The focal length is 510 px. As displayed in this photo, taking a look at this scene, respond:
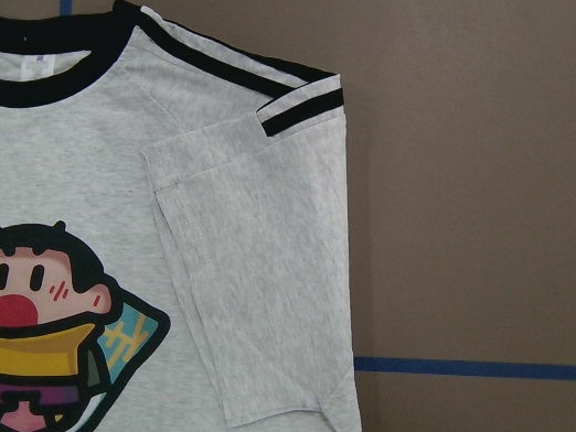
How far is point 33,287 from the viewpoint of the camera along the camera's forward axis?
1.242 ft

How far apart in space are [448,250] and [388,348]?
8.0 cm

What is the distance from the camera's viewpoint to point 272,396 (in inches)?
13.85

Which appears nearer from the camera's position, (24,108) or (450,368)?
(450,368)

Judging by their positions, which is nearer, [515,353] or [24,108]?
[515,353]

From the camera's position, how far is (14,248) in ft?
1.25

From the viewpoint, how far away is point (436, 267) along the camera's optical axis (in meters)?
0.36

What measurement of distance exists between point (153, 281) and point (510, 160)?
26.8 centimetres

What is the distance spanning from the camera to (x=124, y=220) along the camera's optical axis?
1.240ft

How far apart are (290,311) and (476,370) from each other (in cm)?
13.2

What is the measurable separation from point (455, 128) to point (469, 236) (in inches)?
3.05

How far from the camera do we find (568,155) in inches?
13.99

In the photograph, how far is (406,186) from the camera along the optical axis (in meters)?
0.36

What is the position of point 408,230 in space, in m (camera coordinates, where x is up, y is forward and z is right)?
(-0.011, 0.361, 0.085)

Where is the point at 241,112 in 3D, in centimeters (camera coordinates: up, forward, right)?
(7.7, 37.8, -3.5)

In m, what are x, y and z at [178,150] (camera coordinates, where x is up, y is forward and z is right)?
(0.049, 0.377, -0.081)

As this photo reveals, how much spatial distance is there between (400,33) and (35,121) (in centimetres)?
28.3

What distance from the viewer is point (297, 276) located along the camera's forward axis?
1.172 feet

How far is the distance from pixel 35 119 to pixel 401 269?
0.30 meters

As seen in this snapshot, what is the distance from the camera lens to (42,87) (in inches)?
15.45

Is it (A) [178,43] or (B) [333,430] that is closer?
(B) [333,430]
